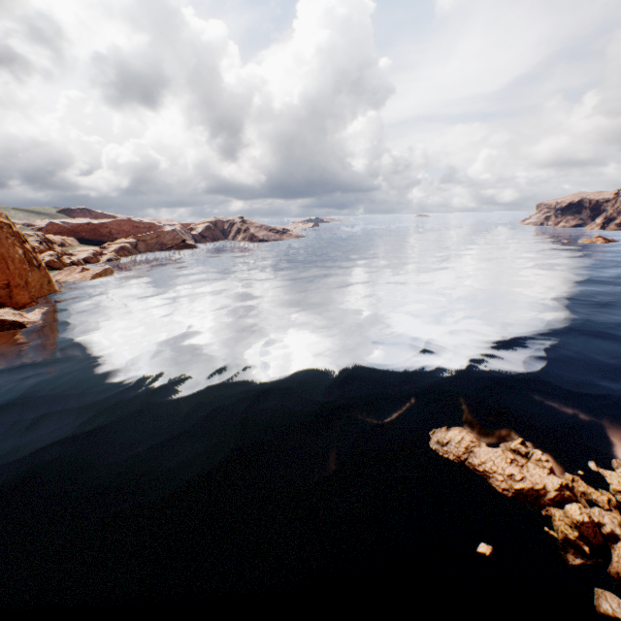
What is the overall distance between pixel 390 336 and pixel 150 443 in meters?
22.1

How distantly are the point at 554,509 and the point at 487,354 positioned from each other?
49.8 ft

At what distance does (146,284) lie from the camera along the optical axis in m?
58.5

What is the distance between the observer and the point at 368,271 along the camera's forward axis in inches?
2469

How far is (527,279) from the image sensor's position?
5069cm

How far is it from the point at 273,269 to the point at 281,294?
22.3 meters

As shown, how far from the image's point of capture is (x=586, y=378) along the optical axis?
22.2 metres

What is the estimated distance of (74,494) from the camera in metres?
14.6

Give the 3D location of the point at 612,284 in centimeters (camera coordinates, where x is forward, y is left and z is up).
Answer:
(4588, -4466, 380)

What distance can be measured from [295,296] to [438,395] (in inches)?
1137

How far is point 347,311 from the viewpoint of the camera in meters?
38.6

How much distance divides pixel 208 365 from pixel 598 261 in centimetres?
7779

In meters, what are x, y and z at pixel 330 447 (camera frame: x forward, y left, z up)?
(16.80, -1.08, -7.43)

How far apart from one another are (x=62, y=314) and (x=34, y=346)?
1221cm

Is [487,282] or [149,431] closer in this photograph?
[149,431]

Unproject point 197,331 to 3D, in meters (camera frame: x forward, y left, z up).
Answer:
(34.22, 12.46, -2.30)

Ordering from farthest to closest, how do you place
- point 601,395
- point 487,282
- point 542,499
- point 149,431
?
point 487,282
point 601,395
point 149,431
point 542,499

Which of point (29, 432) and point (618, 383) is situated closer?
point (29, 432)

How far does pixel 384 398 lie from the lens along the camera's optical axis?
20.9m

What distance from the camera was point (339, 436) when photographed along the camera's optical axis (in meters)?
17.6

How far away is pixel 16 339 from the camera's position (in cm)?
3406

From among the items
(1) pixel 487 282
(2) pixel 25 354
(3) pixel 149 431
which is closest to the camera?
(3) pixel 149 431

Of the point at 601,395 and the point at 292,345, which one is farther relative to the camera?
the point at 292,345
